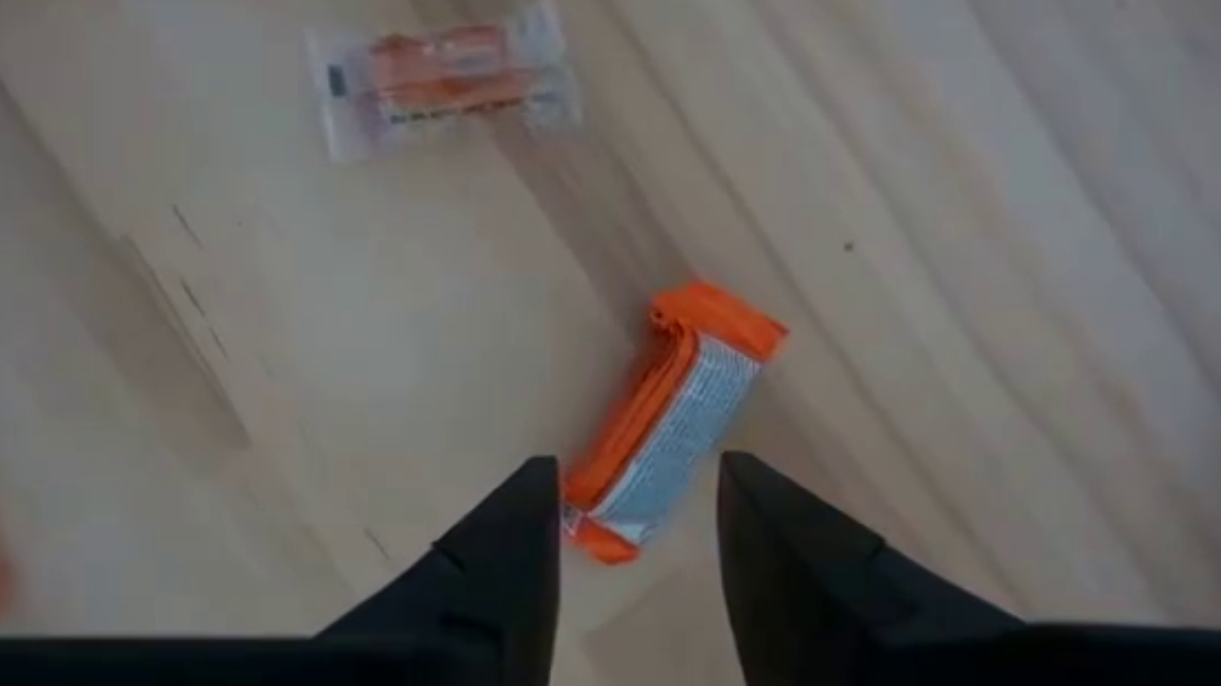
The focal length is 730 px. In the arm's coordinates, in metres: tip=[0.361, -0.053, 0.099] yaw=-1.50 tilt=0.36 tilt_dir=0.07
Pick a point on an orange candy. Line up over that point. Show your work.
Orange candy: at (673, 420)
Where the gripper would land: (587, 420)
Error right in the image ~ 0.024 m
Error up in the image ~ 0.001 m
Image right, in the arm's axes = (cos(yaw), sin(yaw)) = (cos(-1.50), sin(-1.50)) = (0.071, -0.997)
Image up, in the arm's axes = (-sin(yaw), cos(yaw)) = (0.997, 0.071)
Move = error right * image right + error up * image up = 0.024 * (0.071, -0.997) + 0.001 * (0.997, 0.071) = (0.003, -0.024) m
New position = tip + move = (0.361, -0.053) + (0.003, -0.024) = (0.364, -0.077) m
Distance to move = sqrt(0.003**2 + (-0.024)**2) = 0.024 m
Lined up to begin with (within 0.02 m)? 0.024 >= 0.02, so no
